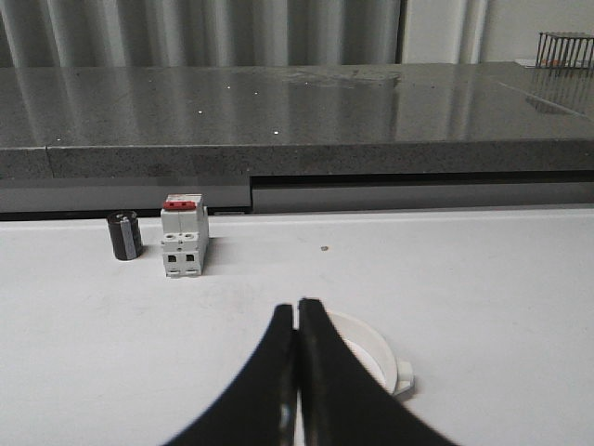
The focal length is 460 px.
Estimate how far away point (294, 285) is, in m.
0.449
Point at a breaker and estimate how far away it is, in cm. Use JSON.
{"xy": [183, 235], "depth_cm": 45.3}
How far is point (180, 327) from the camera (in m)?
0.396
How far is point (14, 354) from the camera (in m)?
0.370
